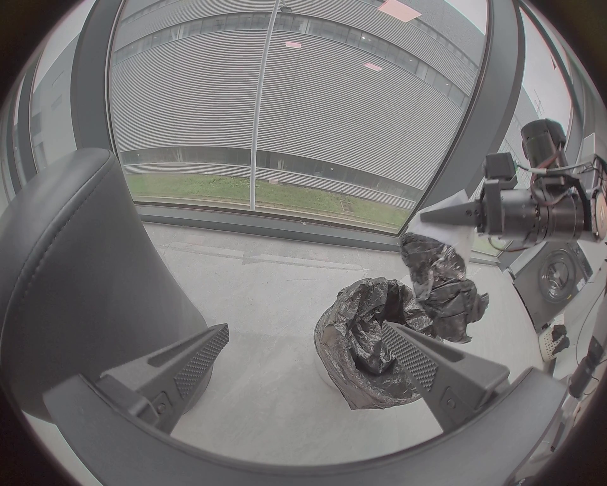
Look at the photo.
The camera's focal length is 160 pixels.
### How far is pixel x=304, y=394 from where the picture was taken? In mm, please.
317 mm

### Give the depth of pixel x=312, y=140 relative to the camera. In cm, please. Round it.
49 cm

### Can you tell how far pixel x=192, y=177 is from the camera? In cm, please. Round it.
54 cm

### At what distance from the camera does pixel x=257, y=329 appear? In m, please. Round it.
0.41 m

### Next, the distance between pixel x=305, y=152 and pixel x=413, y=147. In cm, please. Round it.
41 cm

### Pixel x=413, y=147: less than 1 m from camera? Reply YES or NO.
YES

